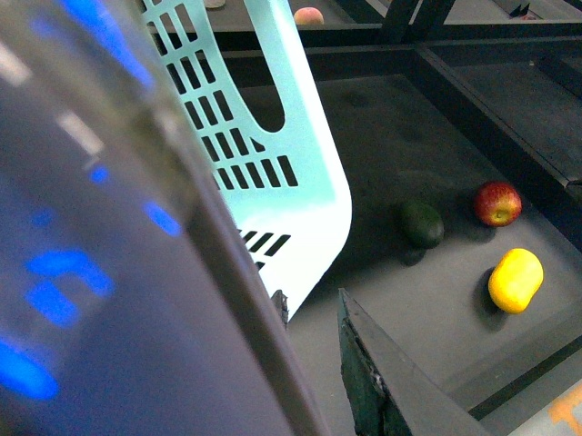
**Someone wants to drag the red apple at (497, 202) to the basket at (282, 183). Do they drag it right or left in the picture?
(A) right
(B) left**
B

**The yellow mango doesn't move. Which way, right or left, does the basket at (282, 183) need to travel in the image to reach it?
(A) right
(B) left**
A

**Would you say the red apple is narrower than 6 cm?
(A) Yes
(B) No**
B

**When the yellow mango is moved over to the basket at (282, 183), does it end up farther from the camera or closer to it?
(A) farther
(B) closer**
B

